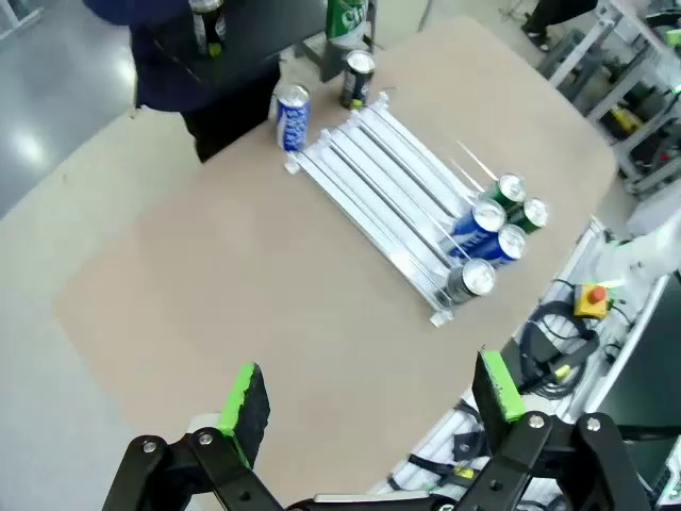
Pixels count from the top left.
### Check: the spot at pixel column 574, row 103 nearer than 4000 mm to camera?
yes

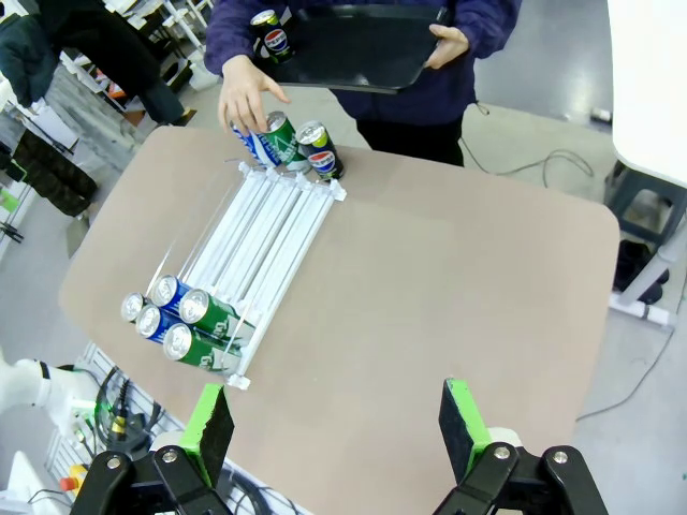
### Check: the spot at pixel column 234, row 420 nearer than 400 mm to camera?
no

